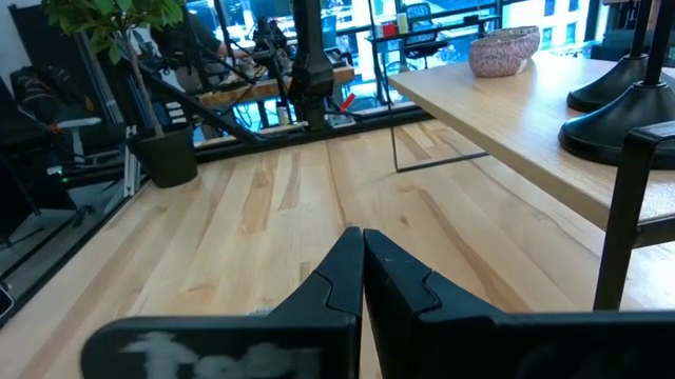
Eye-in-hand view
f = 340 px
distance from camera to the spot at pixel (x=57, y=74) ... 243.2 cm.
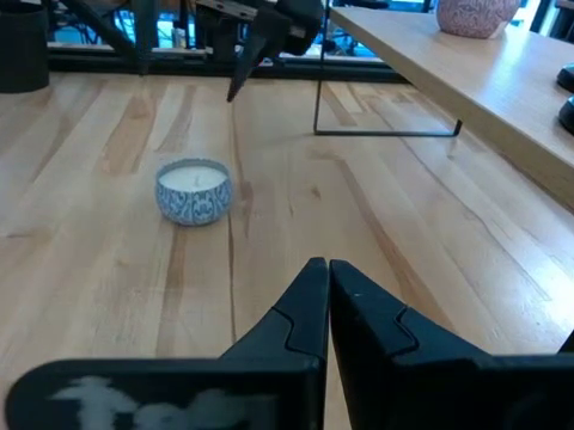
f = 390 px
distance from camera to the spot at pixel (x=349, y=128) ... 51.8 cm.
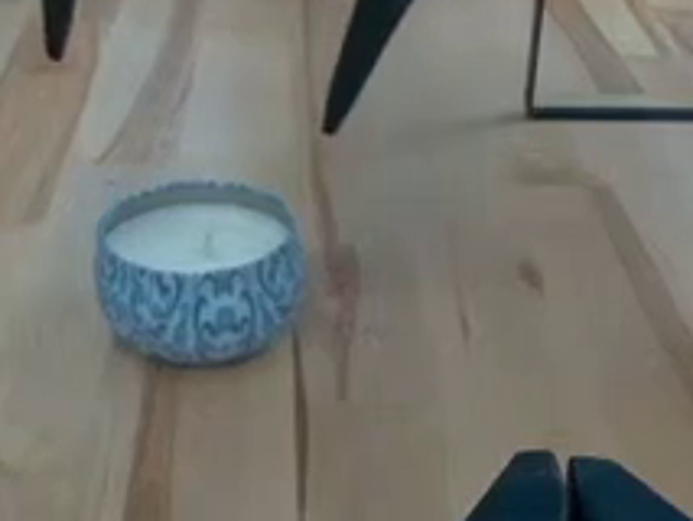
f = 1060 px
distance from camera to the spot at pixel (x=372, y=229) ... 40.1 cm.
